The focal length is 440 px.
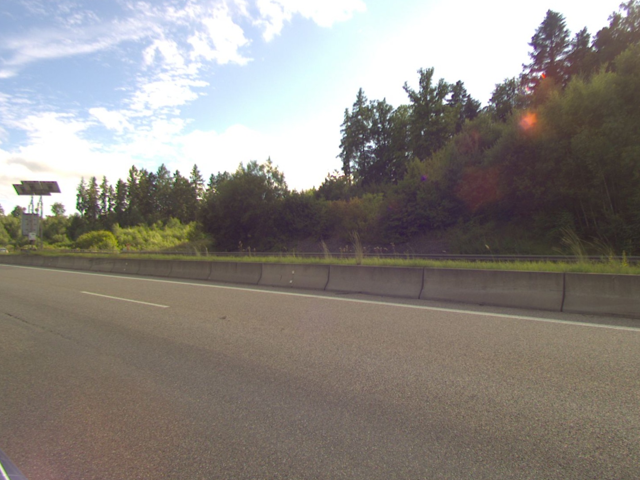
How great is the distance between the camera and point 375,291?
12.5 metres

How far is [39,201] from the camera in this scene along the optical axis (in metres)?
41.2

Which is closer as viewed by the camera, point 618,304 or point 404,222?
point 618,304

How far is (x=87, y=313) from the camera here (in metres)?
10.6

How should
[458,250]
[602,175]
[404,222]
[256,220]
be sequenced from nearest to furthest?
1. [602,175]
2. [458,250]
3. [404,222]
4. [256,220]

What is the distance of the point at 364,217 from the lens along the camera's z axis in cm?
4537

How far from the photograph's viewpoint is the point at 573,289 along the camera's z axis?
8.98 meters

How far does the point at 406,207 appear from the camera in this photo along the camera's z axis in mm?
40875

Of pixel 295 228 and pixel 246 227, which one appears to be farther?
pixel 246 227

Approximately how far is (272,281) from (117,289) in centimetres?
572

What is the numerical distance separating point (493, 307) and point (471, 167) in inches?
1234

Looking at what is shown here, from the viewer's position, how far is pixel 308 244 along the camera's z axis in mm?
49991

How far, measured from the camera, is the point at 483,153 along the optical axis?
3888 centimetres

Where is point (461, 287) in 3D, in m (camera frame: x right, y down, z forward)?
(3.50, 1.12, 10.76)

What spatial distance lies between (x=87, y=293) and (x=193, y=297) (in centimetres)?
454

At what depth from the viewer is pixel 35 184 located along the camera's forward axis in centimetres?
4071

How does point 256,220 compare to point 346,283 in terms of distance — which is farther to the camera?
point 256,220

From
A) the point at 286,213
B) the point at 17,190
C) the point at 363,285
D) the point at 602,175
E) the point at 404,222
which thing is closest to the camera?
the point at 363,285

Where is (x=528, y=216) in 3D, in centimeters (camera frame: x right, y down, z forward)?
(1714, -187, 3547)

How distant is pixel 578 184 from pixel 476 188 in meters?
9.71

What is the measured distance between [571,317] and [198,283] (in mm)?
14089

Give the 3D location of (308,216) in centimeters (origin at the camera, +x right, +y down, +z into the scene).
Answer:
(-124, -265, 5177)

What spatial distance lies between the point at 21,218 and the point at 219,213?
67.7ft
